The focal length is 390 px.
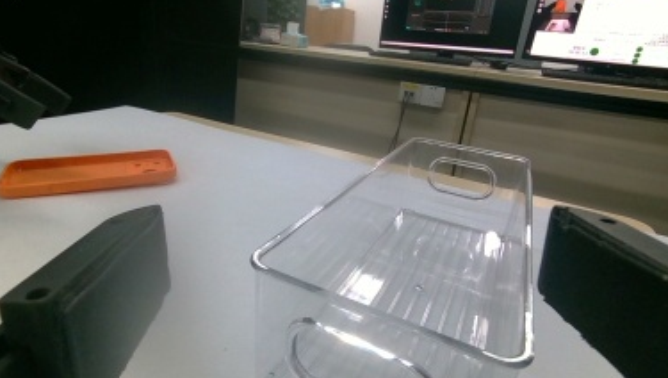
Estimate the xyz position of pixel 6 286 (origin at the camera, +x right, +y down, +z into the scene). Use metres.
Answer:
(-0.201, 0.059, 0.226)

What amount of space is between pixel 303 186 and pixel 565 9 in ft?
5.20

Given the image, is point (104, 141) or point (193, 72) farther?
point (193, 72)

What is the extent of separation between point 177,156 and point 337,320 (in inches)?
15.81

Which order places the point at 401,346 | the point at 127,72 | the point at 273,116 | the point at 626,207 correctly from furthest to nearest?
the point at 273,116 > the point at 127,72 > the point at 626,207 > the point at 401,346

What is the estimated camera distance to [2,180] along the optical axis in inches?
13.19

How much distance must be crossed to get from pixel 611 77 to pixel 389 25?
922mm

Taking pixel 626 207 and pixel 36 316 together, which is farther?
pixel 626 207

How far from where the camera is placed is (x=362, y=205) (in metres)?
0.25

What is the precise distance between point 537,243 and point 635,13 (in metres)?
1.55

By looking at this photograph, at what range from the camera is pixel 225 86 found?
1460mm

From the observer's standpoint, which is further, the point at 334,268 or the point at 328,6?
the point at 328,6

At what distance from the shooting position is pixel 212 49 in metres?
1.43

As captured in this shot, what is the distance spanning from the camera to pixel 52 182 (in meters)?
0.33

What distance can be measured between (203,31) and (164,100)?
35.5 centimetres

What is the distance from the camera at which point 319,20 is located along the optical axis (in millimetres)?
3074

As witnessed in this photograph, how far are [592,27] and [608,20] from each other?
0.162 feet

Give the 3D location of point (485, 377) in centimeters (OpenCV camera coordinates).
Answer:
(4.3, 5.4, 11.2)

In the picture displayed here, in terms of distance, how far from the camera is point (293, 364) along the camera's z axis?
0.476 feet

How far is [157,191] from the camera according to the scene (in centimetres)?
36.8

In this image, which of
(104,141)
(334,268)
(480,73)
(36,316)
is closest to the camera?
(36,316)

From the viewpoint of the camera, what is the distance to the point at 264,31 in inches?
83.79

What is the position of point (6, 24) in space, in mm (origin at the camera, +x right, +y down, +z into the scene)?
(-979, -493, 1107)
